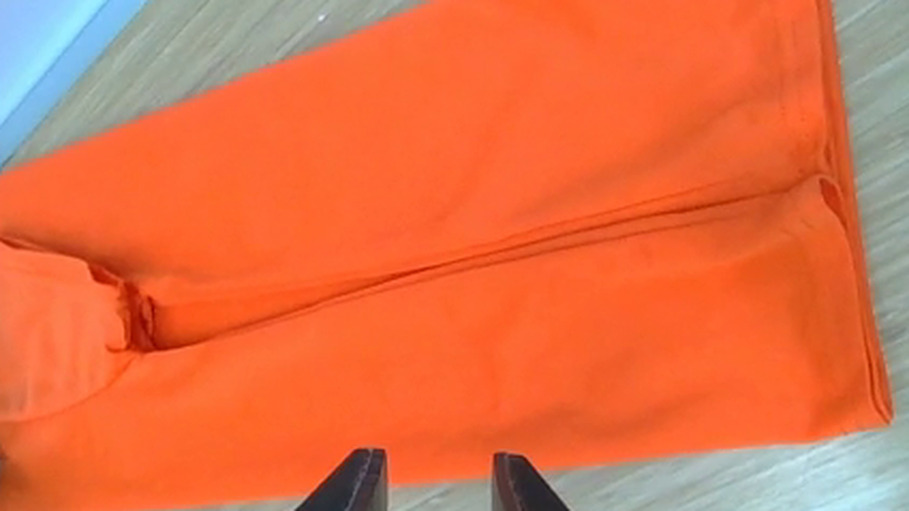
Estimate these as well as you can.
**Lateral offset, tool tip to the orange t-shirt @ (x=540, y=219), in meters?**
Estimate: 0.041 meters right.

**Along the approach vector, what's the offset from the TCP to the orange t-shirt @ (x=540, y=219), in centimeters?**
20.0 centimeters from the fingertips.

